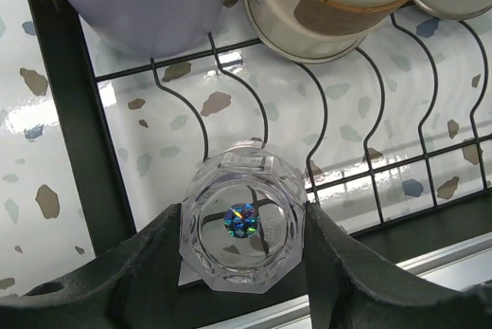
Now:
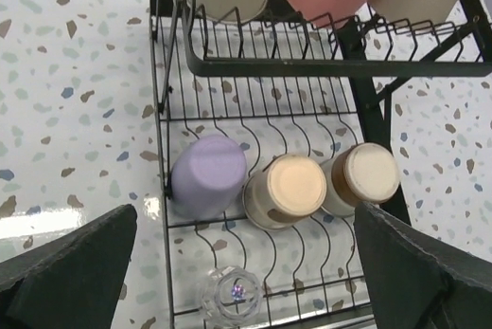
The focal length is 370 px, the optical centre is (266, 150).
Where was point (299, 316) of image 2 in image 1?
[379, 213]
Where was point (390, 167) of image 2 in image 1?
out of view
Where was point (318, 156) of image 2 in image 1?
out of view
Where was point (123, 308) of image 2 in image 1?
[60, 232]
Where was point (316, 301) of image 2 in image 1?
[408, 183]
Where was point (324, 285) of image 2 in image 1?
[425, 156]
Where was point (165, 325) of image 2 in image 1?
hidden
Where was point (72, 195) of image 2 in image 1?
out of view
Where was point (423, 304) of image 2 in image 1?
on the gripper
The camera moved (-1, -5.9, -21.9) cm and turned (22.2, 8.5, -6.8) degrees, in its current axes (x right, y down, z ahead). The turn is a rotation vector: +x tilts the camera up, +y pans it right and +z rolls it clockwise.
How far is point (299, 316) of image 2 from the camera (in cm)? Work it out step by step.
Same point in image 1: (379, 213)
Lens distortion: small
With the camera's turn undone = (379, 213) rotated by (-22.2, -8.5, 6.8) degrees = (316, 387)
Parallax in y = 387 - 316 = 71 px
Pixels from centre = 387 - 150 = 237 px
Depth = (focal length * move down - pixels from centre * move ahead) / parallax = (370 * (-5.9) - 237 * (-21.9)) / 71 = (-2183 - (-5190.3)) / 71 = 3007.3 / 71 = 42.4 cm
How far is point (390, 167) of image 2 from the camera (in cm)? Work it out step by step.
Same point in image 1: out of view, so can't triangulate
Estimated depth ≈ 40.5 cm
